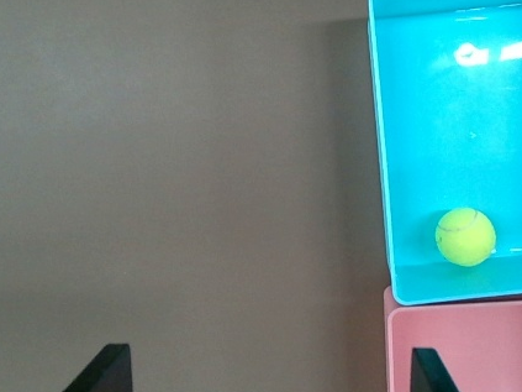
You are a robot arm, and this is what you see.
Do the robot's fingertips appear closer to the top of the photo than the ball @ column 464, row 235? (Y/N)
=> N.
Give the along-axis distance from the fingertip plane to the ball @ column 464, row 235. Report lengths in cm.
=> Roughly 37.8 cm.
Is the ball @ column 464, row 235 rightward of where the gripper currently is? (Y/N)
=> Y
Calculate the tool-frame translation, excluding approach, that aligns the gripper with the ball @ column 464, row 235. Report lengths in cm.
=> 19.5 cm to the right and 4.2 cm down.
